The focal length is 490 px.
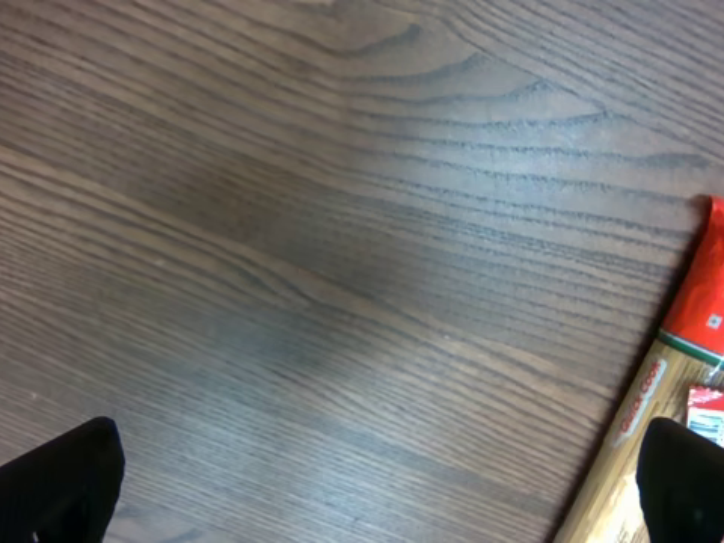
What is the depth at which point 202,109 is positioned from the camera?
0.737 feet

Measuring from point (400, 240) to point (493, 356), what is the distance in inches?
3.01

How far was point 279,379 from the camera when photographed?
25.2 centimetres

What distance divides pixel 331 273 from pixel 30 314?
154 millimetres

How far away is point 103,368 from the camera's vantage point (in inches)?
9.99

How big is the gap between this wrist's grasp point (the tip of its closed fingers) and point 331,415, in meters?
0.167

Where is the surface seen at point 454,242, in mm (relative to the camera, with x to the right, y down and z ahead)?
(44, -14, 234)

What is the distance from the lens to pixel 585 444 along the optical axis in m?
0.256

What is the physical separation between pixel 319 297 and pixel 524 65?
14.3 cm

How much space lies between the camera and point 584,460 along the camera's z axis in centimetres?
25.8

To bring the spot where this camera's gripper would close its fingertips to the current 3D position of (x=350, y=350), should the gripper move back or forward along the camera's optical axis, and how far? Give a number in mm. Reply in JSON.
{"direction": "forward", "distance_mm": 153}

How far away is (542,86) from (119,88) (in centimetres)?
19.1

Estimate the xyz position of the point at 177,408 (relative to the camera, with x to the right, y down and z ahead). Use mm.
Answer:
(-97, 71, 257)

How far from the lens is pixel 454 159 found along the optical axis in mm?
226

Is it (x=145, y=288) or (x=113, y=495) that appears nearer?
(x=113, y=495)

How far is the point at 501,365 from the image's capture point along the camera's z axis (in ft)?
0.812

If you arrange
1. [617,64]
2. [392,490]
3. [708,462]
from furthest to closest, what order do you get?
[392,490] → [617,64] → [708,462]

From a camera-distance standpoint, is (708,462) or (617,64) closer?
(708,462)

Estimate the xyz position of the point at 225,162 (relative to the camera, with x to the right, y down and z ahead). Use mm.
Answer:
(-64, -51, 229)

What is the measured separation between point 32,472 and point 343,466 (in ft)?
0.681

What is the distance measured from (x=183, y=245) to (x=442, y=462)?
174mm

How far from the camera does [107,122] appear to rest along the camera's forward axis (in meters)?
0.227

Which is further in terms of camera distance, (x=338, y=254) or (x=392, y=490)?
(x=392, y=490)

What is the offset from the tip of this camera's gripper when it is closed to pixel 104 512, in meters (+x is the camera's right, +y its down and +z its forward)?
(-0.049, 0.011, -0.004)

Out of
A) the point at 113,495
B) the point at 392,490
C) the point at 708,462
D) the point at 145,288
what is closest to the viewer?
the point at 708,462

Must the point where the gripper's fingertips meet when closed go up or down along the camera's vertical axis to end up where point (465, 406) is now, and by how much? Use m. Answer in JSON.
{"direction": "down", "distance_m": 0.036}

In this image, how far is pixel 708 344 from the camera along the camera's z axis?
0.213 meters
